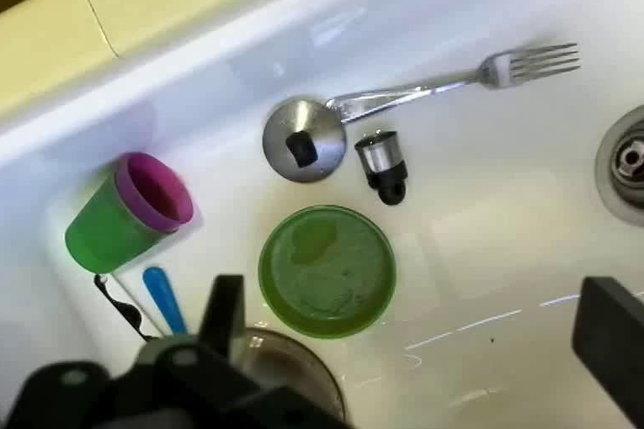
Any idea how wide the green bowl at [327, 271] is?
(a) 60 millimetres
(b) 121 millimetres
b

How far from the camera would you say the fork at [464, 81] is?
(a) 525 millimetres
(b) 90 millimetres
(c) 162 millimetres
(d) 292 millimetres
a

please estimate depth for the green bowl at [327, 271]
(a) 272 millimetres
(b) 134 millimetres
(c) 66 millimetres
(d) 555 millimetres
d

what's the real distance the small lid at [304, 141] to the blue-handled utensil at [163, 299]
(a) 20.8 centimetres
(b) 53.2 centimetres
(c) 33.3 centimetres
a

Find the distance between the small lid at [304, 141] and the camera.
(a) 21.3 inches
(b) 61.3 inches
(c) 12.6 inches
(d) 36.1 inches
a

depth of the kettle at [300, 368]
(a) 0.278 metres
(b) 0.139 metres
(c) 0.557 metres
c

